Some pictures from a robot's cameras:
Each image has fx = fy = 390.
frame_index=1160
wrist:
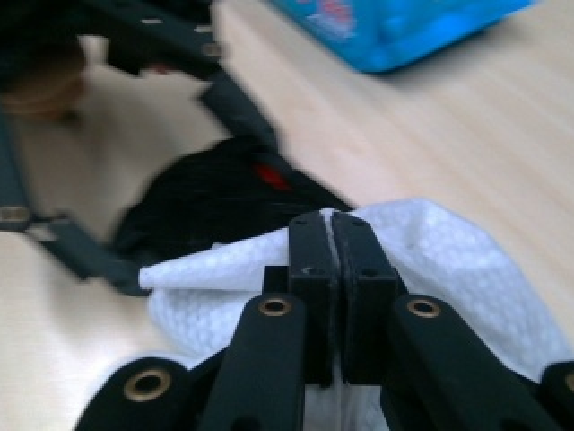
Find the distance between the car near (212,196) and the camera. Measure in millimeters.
I'd estimate 142 mm.

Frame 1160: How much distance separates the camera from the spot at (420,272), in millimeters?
Its depth is about 97 mm.

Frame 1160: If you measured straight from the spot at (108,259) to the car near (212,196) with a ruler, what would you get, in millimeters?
Approximately 41 mm.

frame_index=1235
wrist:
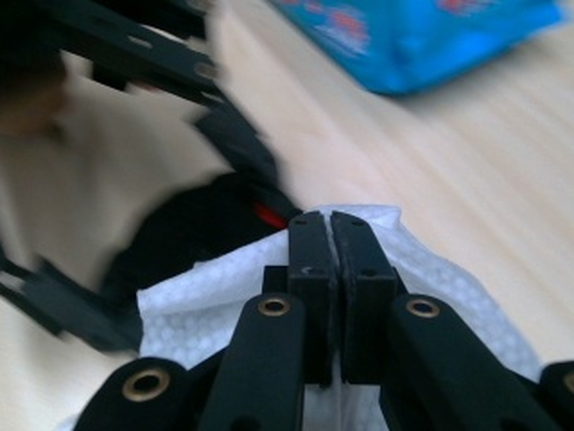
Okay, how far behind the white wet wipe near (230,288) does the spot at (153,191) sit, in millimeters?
77 mm.

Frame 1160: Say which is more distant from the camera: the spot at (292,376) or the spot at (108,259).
It would be the spot at (108,259).

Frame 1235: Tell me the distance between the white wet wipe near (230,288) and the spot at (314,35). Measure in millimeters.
roughly 176 mm

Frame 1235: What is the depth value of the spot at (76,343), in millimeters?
Roughly 135 mm.

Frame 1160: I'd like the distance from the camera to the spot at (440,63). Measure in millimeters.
Approximately 232 mm.

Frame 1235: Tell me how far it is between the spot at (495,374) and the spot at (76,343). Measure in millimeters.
My estimate is 134 mm.

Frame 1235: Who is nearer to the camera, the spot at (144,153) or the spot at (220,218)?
Pretty sure it's the spot at (220,218).

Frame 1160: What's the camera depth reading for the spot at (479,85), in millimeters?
That's 221 mm.

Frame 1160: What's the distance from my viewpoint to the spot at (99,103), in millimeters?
210 mm.

